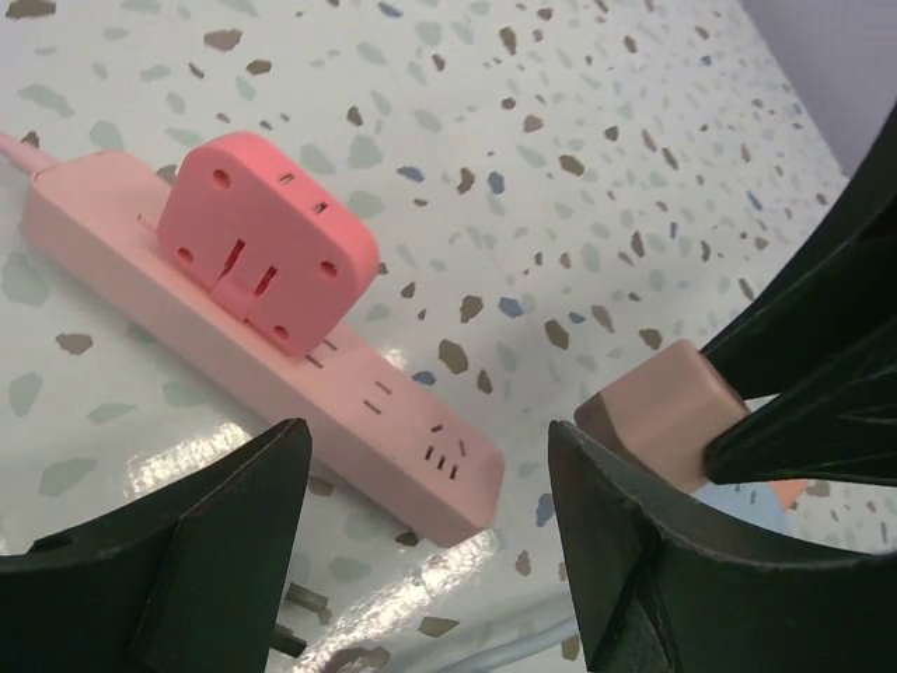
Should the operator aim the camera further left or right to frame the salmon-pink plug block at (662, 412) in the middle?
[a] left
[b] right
[b] right
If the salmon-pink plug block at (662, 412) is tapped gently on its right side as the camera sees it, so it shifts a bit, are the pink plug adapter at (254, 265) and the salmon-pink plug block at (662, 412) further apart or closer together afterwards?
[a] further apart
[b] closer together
[b] closer together
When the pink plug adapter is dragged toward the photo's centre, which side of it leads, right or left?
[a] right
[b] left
[a] right
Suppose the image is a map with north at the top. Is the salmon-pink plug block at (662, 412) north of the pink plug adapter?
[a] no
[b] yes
[a] no
